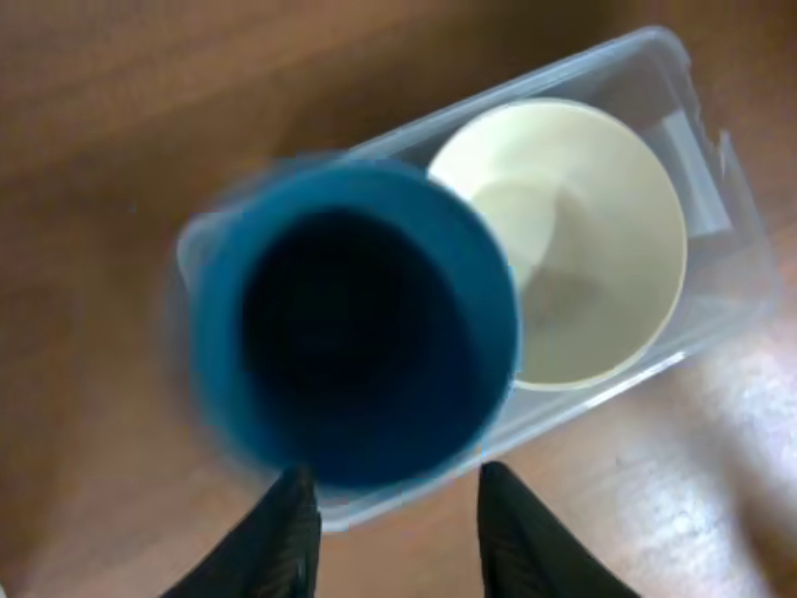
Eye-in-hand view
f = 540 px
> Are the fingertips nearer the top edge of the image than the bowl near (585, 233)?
No
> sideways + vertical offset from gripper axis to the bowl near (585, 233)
Right: 0.127m / down: 0.052m
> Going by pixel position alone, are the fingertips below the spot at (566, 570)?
No
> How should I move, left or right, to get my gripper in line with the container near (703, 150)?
Right
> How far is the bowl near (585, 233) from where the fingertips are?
~0.319m
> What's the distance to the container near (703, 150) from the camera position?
~0.333m
